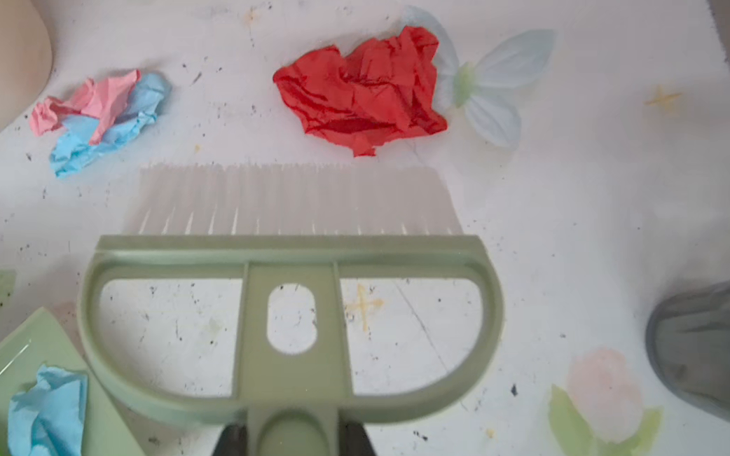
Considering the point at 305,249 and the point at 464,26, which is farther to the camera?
the point at 464,26

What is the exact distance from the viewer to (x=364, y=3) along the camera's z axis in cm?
33.5

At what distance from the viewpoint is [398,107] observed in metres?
0.297

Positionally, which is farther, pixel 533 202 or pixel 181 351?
pixel 533 202

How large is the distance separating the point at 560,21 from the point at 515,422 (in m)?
0.244

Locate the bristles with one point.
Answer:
(289, 199)

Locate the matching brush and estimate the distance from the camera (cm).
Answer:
[293, 260], 10.4 cm

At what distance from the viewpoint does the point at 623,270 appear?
31.2cm

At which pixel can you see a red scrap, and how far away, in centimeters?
[364,89], 29.6 centimeters

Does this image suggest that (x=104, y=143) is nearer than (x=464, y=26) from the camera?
Yes

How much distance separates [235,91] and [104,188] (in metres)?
0.112

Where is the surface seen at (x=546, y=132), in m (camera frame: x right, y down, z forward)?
(0.114, -0.060, 0.324)

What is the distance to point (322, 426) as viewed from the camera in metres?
0.084

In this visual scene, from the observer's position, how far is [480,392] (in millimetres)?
297

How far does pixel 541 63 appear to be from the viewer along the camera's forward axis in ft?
1.088

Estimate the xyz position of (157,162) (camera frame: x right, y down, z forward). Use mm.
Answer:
(-147, -42, 310)

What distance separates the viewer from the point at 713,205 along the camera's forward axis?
320 mm

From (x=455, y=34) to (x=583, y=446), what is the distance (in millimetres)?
248

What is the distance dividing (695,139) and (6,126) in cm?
47.0

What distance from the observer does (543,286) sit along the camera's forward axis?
30.8 centimetres
